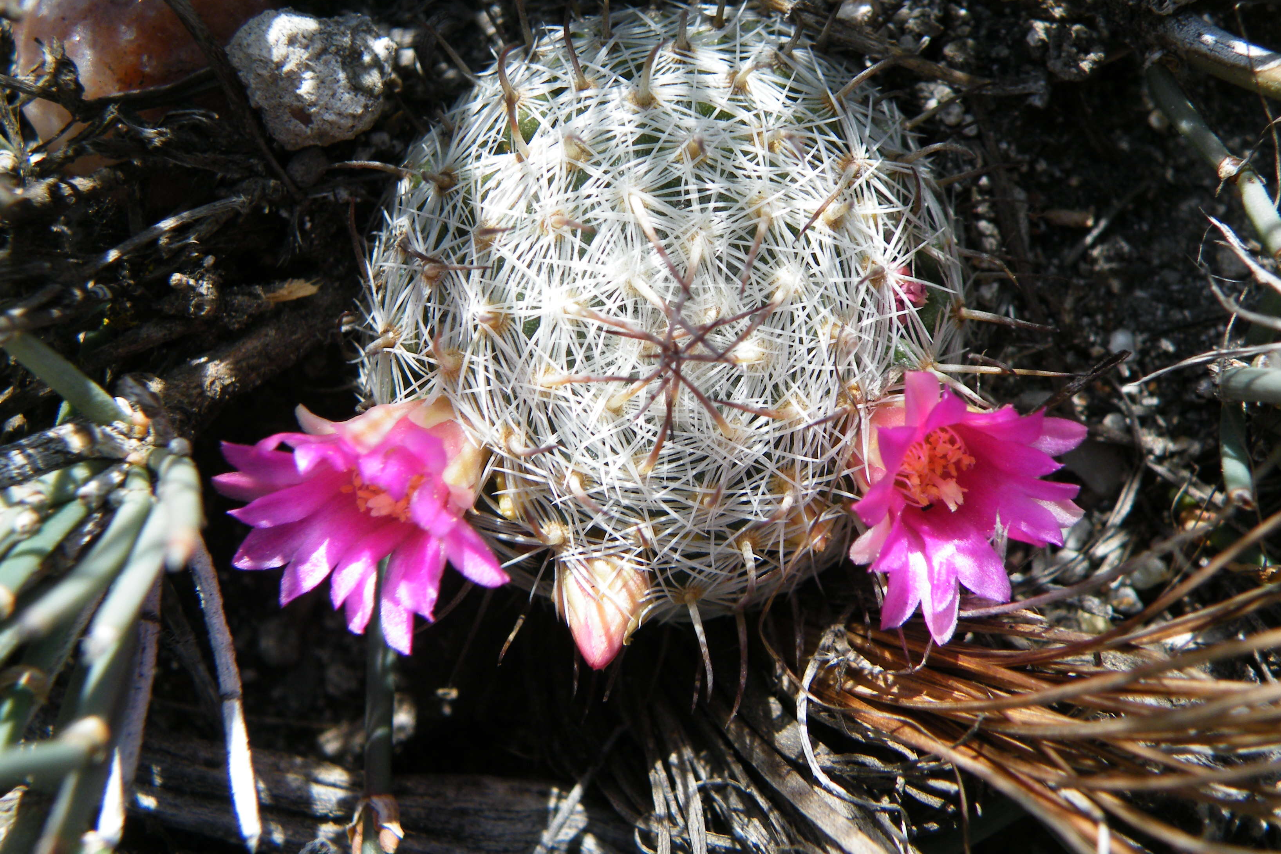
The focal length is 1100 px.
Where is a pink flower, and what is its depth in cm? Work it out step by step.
Pixel: (365, 511)
Edge pixels: (213, 482), (487, 545)
Apparent size = √((487 − 213)² + (545 − 482)²) = 281 px
True size ≈ 1.8 cm
Distance from the camera = focal length × true size ÷ apparent size = 1100 × 1.8 ÷ 281 = 7.0 cm
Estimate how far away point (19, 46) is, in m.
0.082
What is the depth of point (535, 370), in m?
0.072
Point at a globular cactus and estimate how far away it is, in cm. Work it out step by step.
Pixel: (662, 299)
Edge pixels: (627, 631), (690, 8)
Apparent size = √((690 − 627)² + (631 − 8)²) = 626 px
True size ≈ 4.2 cm
Distance from the camera = focal length × true size ÷ apparent size = 1100 × 4.2 ÷ 626 = 7.4 cm
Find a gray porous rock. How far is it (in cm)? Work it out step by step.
Pixel: (313, 74)
Edge pixels: (227, 51), (383, 92)
Apparent size = √((383 − 227)² + (92 − 51)²) = 161 px
True size ≈ 1.2 cm
Distance from the camera = focal length × true size ÷ apparent size = 1100 × 1.2 ÷ 161 = 8.2 cm
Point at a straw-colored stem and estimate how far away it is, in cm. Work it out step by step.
Pixel: (229, 697)
Edge pixels: (200, 540), (255, 851)
Apparent size = √((255 − 200)² + (851 − 540)²) = 316 px
True size ≈ 2.0 cm
Distance from the camera = focal length × true size ÷ apparent size = 1100 × 2.0 ÷ 316 = 7.0 cm
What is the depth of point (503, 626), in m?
0.099
